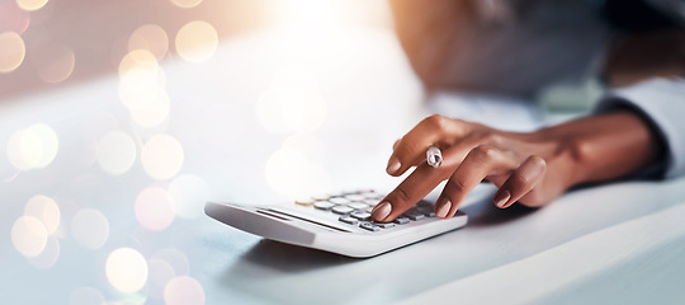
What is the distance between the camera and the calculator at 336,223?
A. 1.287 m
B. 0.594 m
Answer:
B
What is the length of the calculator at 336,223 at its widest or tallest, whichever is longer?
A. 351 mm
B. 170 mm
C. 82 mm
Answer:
B
